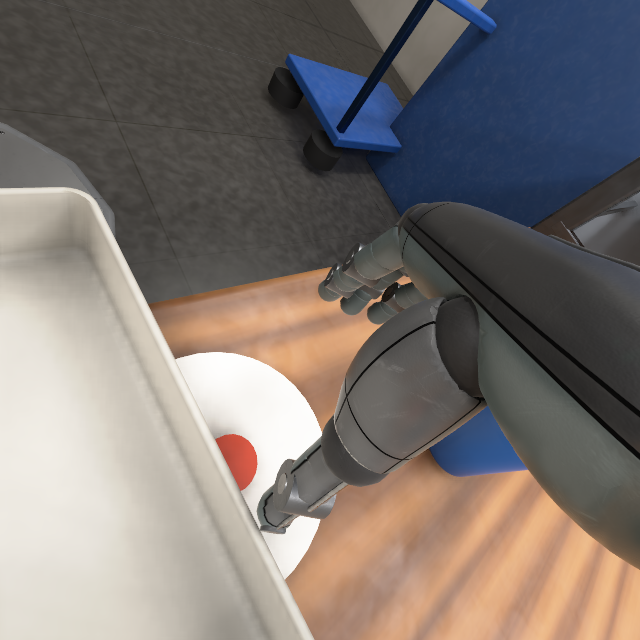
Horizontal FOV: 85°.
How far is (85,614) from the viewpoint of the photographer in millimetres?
158

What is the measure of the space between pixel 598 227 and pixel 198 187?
1.606m

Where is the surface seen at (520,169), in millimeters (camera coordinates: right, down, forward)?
(884, -663, 1532)

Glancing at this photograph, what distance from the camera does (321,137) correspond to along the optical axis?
1.711m

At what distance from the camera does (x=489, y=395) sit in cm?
7.4

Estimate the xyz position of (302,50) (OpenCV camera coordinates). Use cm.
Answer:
(-11.7, -179.4, 231.4)

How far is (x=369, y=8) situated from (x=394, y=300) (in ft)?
13.325

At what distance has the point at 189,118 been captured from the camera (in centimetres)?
148.8

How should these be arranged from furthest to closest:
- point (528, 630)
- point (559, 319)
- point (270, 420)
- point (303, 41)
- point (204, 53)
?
1. point (303, 41)
2. point (204, 53)
3. point (528, 630)
4. point (270, 420)
5. point (559, 319)

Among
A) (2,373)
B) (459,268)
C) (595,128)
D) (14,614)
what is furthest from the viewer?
(595,128)

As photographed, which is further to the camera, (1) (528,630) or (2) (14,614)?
(1) (528,630)

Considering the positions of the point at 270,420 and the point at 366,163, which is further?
the point at 366,163

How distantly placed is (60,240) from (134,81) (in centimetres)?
161.0

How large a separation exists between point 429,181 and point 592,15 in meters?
0.805

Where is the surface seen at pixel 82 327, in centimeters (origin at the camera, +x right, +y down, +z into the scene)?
(-15.1, 0.5, 22.1)

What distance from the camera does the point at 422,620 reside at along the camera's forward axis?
262mm

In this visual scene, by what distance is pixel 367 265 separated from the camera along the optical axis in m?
0.175

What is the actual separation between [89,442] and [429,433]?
18.9cm

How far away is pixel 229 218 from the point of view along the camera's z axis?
1363 mm

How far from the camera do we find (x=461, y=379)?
8.4cm

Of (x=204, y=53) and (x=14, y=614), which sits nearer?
(x=14, y=614)

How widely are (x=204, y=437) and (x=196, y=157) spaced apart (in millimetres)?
1502

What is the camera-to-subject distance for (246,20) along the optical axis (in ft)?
6.894
